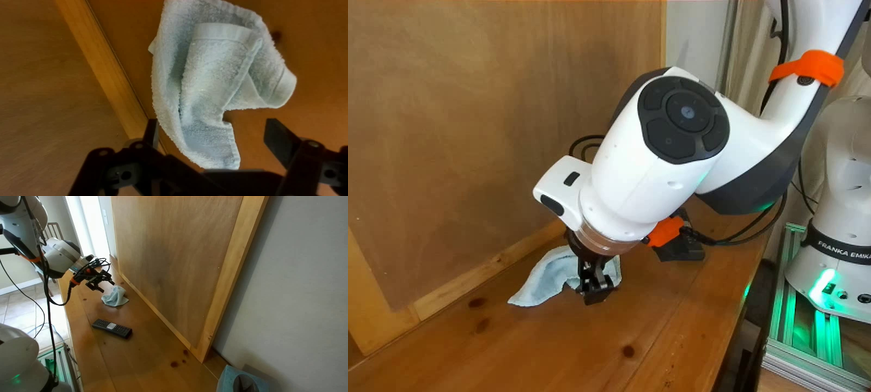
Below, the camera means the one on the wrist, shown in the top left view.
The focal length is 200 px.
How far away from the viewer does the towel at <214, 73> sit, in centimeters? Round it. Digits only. 19
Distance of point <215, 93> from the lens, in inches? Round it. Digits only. 8
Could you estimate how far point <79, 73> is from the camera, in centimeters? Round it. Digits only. 26
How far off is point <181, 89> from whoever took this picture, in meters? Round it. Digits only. 0.20
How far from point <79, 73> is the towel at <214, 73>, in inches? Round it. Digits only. 7
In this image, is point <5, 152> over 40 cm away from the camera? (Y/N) N
